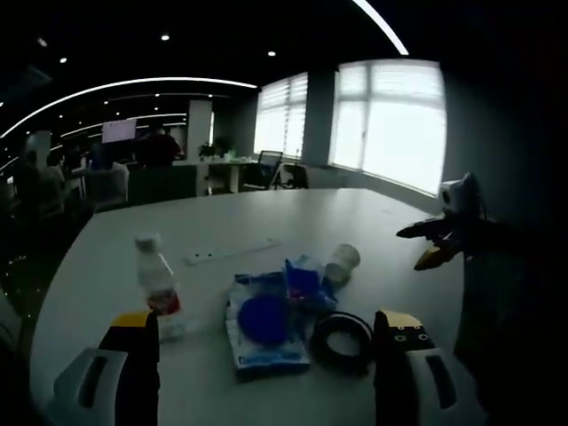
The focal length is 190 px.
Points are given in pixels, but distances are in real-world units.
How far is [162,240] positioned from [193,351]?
41.0 centimetres

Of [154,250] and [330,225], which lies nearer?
[154,250]

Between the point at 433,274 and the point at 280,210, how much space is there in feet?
2.092

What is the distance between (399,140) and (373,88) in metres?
0.836

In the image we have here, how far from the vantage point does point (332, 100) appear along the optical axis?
7.517 ft

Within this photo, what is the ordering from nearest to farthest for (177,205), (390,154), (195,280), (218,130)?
(195,280) → (177,205) → (390,154) → (218,130)

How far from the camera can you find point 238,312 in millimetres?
296

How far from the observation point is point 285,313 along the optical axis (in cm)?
30.5

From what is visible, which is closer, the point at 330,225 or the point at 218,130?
the point at 330,225

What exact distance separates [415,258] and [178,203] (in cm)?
103.2

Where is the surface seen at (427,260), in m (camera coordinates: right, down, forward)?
(0.193, 0.046, 0.181)

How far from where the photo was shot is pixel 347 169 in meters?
2.467

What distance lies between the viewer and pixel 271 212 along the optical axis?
30.82 inches

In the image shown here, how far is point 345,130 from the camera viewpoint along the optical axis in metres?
2.355

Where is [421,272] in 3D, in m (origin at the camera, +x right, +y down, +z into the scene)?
(0.420, 0.138, 0.416)

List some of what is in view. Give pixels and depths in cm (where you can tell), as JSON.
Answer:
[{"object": "flat blue pouch", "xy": [263, 321], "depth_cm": 28.2}, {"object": "long white strip", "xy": [231, 252], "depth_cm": 49.7}, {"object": "blue tissue pack", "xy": [302, 278], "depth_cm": 34.3}, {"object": "paper cup", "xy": [343, 262], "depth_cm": 39.8}, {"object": "black cable coil", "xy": [344, 330]}, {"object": "clear water bottle", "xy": [155, 282]}]

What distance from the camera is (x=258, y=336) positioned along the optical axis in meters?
0.255

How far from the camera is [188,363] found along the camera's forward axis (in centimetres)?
20.3
